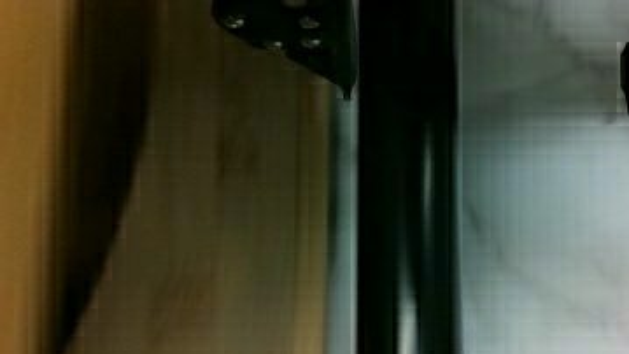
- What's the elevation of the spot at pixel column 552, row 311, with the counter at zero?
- 0.0 cm
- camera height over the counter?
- 19.6 cm
